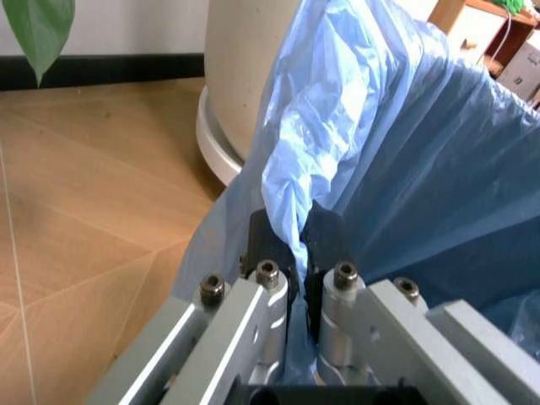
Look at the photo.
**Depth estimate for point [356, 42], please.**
Roughly 0.128 m from the viewpoint.

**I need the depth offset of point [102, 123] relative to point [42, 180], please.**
My estimate is 0.127 m.

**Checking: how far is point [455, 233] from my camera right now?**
It's about 0.206 m away.

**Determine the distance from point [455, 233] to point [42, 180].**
Best guess: 0.666 m.

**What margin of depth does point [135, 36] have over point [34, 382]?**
About 0.357 m.

